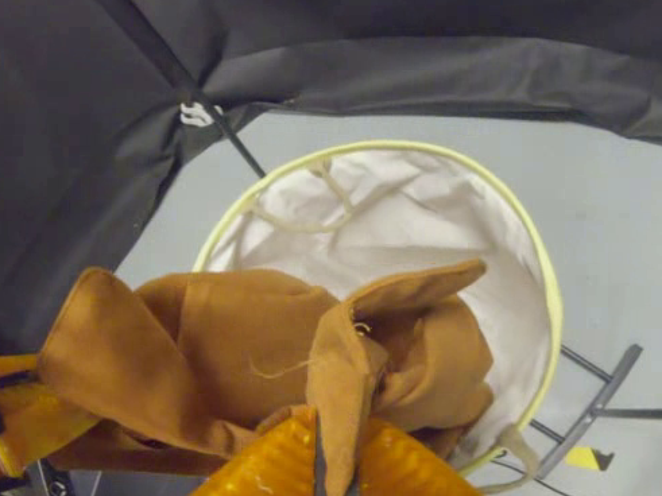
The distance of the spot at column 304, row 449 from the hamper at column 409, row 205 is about 0.368 m.
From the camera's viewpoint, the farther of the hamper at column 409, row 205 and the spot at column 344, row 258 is the spot at column 344, row 258.
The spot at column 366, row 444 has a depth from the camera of 0.118 m.
